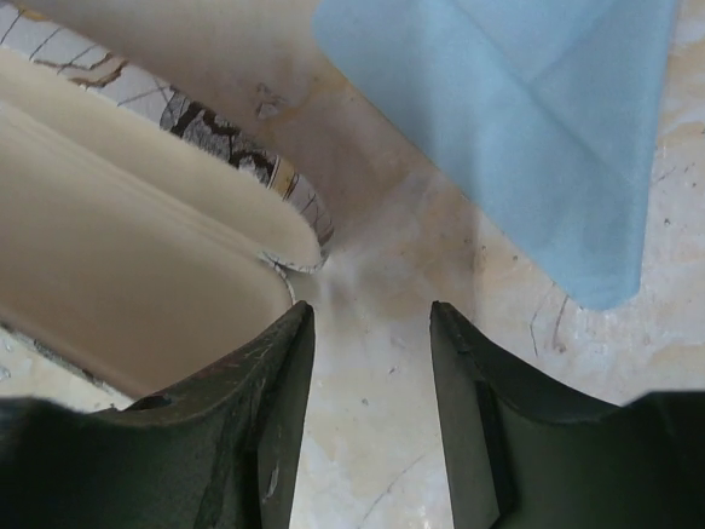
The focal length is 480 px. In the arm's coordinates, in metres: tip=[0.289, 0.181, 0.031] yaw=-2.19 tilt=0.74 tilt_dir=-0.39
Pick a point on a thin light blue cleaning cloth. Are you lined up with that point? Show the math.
Thin light blue cleaning cloth: pixel (516, 63)
Going straight down, the gripper lands at: (386, 295)
Gap right in the picture ≈ 0.041 m
Gap up in the picture ≈ 0.076 m
Picture right, in the arm's axes = (cos(yaw), sin(yaw)) = (cos(-2.19), sin(-2.19)) = (-0.580, -0.814)
Picture up, in the arm's axes = (-sin(yaw), cos(yaw)) = (0.814, -0.580)
Move = gap right * picture right + gap up * picture up = 0.041 * (-0.580, -0.814) + 0.076 * (0.814, -0.580) = (0.038, -0.077) m
Target = tip + move = (0.289, 0.181) + (0.038, -0.077) = (0.327, 0.104) m
Length of the move = sqrt(0.038^2 + (-0.077)^2) = 0.086 m
Lined up (within 0.02 m)? 0.086 >= 0.02, so no
